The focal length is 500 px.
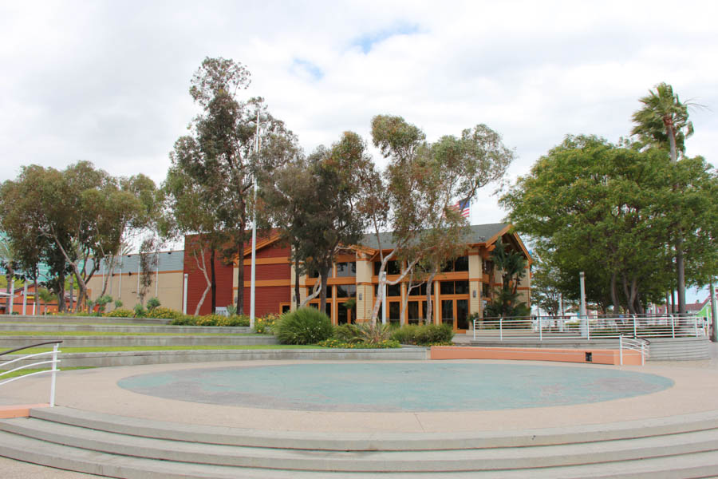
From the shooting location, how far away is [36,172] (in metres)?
32.1

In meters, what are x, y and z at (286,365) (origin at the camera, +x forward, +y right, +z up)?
(15.05, -2.18, -3.76)

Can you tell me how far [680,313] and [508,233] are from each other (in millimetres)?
13143

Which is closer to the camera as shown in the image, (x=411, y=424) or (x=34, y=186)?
(x=411, y=424)

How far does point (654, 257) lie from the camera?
25906 mm

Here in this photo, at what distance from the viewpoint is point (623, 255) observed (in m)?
25.4

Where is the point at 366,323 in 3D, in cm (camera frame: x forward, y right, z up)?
(2006, 30, -336)

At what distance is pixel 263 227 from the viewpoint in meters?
30.2

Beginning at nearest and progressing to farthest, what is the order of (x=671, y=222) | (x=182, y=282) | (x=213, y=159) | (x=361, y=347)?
(x=361, y=347)
(x=671, y=222)
(x=213, y=159)
(x=182, y=282)

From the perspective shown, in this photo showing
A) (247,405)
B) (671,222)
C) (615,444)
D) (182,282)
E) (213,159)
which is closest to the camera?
(615,444)

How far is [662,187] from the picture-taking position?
25.1m

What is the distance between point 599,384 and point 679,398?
2254mm

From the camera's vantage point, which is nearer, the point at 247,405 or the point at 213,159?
the point at 247,405

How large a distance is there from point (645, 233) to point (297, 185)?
17.3 meters

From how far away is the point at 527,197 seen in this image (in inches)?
1104

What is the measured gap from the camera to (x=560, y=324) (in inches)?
971

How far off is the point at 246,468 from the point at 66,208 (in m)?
33.6

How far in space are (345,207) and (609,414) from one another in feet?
59.8

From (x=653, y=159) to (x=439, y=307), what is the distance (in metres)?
16.6

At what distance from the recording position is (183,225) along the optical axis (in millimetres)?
35375

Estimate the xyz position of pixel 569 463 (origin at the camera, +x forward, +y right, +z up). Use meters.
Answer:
(5.27, 2.20, -2.35)

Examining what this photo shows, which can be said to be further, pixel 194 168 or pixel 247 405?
pixel 194 168

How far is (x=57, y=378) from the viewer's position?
10.1m
